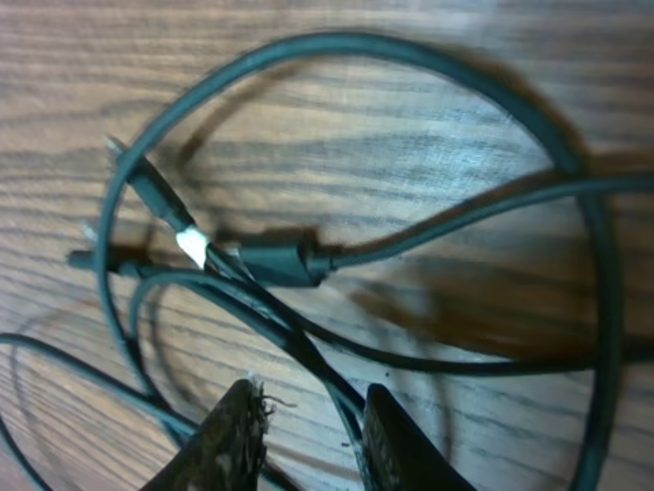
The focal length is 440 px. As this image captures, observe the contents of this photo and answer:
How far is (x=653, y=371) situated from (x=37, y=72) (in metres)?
0.19

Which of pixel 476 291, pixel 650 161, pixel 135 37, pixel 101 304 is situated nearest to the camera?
pixel 650 161

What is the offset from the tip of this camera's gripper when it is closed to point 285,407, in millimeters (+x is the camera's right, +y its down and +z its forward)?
(-11, 16, 43)

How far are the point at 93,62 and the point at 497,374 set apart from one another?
5.62 inches

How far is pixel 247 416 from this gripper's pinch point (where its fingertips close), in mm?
18

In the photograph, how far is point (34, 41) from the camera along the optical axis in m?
0.14

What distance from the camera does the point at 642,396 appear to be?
9.2 cm

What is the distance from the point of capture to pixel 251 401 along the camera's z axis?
0.09 meters

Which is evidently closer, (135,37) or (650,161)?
(650,161)

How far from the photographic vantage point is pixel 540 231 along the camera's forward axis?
0.299 ft

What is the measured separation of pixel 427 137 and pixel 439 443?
0.08 m

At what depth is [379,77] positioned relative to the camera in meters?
0.10

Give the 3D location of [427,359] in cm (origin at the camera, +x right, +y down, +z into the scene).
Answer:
(2.5, 2.8, 11.1)

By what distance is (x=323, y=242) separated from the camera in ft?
0.38

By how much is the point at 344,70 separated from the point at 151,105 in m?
0.06

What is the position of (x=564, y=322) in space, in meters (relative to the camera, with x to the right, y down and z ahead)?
(0.050, 0.016, 0.094)

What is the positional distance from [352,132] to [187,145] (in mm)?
51

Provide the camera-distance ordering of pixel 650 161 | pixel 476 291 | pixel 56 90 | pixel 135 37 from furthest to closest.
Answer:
pixel 56 90 > pixel 135 37 > pixel 476 291 > pixel 650 161

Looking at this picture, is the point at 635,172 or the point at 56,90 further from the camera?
the point at 56,90

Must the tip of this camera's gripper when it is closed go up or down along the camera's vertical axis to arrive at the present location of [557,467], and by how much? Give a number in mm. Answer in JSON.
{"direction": "down", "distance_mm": 18}

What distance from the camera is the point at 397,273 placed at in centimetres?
10.8

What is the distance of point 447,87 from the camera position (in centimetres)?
9.1

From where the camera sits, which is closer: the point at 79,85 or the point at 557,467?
the point at 557,467

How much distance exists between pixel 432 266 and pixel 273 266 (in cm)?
3.9

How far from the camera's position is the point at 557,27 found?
8.0 cm

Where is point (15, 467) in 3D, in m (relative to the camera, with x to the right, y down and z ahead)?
(-0.177, 0.126, 0.246)

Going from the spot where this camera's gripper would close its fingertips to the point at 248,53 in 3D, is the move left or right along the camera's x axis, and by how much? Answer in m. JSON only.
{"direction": "left", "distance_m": 0.017}
